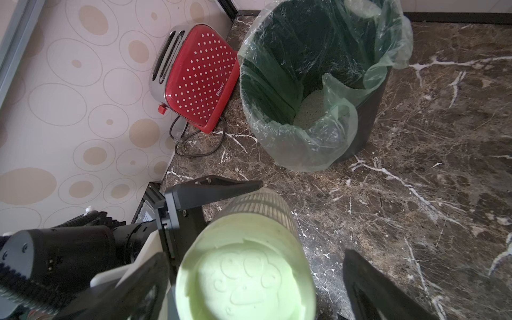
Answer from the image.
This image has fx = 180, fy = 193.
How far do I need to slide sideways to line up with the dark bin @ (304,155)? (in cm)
5.8 centimetres right

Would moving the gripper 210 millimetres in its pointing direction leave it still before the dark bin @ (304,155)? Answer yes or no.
no

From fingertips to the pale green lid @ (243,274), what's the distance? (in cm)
0.9 centimetres

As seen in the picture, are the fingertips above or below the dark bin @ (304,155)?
below

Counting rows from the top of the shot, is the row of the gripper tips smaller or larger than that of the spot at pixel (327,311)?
smaller

